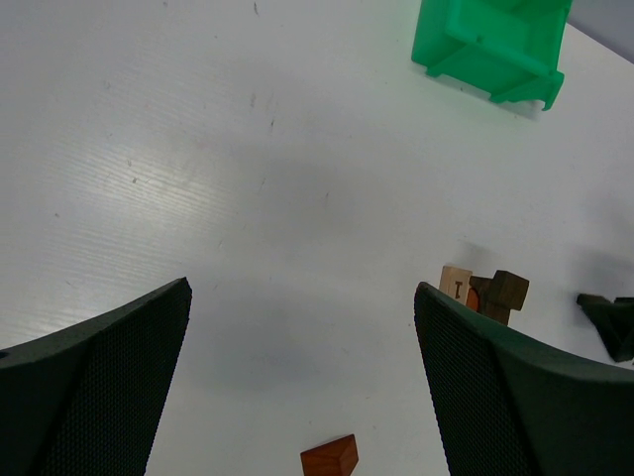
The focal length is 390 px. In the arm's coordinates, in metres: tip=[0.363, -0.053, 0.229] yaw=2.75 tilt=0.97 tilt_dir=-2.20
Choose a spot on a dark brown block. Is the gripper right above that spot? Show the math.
Dark brown block: at (335, 458)
Where the gripper would land: (234, 270)
Gap right in the picture ≈ 0.094 m
Gap up in the picture ≈ -0.178 m
Picture right, in the arm's axes = (cos(yaw), sin(yaw)) = (cos(2.75), sin(2.75)) = (-0.924, 0.382)
Picture up, in the arm's axes = (-sin(yaw), cos(yaw)) = (-0.382, -0.924)
Move = gap right × picture right + gap up × picture up = 0.094 × (-0.924, 0.382) + (-0.178) × (-0.382, -0.924) = (-0.019, 0.200) m
Target = tip + move = (0.363, -0.053) + (-0.019, 0.200) = (0.344, 0.147) m
Length of the move = √((-0.019)² + 0.200²) = 0.201 m
Lined up (within 0.02 m)? 0.201 ≥ 0.02, so no
